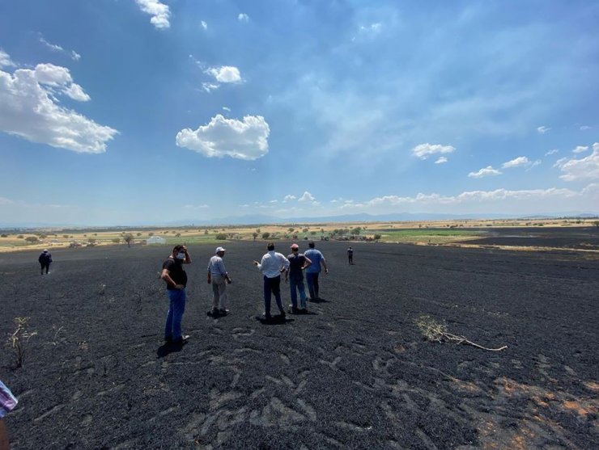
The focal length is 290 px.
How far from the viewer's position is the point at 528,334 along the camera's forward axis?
24.5 ft

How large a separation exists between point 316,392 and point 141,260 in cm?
2727

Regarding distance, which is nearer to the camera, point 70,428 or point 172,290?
point 70,428

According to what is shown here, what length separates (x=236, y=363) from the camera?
5.64m

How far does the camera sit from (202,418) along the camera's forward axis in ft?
13.1

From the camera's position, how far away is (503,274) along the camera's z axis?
17.5 meters

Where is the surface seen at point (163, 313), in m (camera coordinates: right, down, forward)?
(-4.25, 2.75, 9.14)

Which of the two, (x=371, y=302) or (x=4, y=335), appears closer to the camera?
(x=4, y=335)

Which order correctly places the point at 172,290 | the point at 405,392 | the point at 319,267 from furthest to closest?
1. the point at 319,267
2. the point at 172,290
3. the point at 405,392

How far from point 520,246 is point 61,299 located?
44776 mm

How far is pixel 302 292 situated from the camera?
9.02 metres

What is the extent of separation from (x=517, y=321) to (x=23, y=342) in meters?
12.9

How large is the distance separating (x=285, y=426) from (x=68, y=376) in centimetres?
418

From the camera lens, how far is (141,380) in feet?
16.4

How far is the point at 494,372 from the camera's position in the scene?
18.0 feet

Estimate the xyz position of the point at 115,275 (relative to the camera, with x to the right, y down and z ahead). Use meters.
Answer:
(-11.52, 3.14, 18.34)

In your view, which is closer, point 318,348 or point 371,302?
point 318,348

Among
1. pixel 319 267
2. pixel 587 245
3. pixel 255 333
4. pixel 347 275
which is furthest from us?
pixel 587 245

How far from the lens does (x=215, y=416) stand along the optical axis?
13.3ft

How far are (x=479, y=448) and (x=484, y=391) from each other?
1.56 m

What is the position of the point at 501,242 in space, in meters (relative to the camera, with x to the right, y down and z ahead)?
(29.76, 2.62, 43.19)

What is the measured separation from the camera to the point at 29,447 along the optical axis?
11.3 feet

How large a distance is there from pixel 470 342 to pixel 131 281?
15.7m
